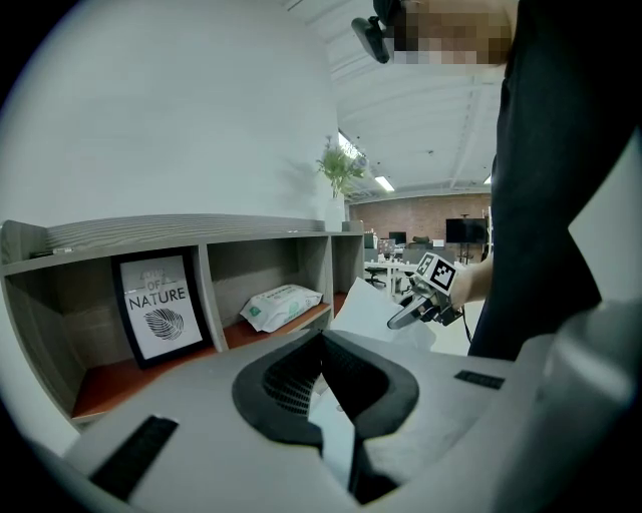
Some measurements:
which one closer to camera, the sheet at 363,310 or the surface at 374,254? the sheet at 363,310
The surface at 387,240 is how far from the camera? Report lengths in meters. 2.702 meters
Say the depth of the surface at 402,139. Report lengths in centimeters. 204.9 centimeters
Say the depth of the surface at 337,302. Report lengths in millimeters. 607 millimeters
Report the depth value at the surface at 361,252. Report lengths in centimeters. 63.7 centimeters
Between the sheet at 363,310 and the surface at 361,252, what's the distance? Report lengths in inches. 12.6 inches
